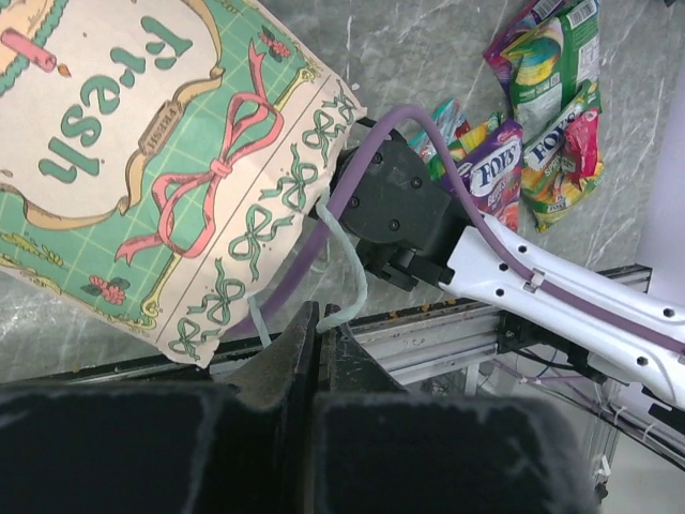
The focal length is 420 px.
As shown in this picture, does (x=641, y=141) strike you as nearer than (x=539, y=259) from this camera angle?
No

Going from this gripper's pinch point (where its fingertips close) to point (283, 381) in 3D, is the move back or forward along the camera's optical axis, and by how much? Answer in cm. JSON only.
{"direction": "back", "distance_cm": 7.2}

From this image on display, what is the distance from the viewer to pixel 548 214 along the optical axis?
0.56 metres

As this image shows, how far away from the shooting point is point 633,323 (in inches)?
10.13

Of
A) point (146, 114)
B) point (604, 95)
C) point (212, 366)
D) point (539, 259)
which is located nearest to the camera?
point (146, 114)

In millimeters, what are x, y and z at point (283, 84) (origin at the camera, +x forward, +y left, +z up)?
(178, 25, 75)

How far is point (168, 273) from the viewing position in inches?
7.33

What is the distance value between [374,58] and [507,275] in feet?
0.87

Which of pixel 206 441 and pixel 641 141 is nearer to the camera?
pixel 206 441

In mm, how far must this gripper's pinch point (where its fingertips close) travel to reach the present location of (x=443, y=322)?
444

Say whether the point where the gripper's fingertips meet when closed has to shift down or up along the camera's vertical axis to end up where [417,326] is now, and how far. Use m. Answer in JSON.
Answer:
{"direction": "down", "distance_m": 0.067}

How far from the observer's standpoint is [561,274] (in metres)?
0.27

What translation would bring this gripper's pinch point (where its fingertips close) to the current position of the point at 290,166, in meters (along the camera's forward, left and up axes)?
(0.029, 0.023, 0.058)

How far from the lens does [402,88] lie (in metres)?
0.44

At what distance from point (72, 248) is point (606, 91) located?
2.259ft

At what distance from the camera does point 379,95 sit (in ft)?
1.42

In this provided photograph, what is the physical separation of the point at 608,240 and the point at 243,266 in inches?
27.90

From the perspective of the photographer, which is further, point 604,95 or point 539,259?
point 604,95

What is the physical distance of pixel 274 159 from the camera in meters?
0.18

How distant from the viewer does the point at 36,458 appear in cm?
3.0

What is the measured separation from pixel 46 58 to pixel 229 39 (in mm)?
66

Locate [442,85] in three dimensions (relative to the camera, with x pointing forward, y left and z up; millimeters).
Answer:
(465, -113, 195)

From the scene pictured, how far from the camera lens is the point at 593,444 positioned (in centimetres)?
87.8

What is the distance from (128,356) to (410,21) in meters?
0.43

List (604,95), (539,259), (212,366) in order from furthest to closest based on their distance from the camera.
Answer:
1. (604,95)
2. (212,366)
3. (539,259)

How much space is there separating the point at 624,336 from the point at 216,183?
25.7 cm

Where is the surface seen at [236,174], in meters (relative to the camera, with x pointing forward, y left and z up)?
(0.174, 0.044, 0.036)
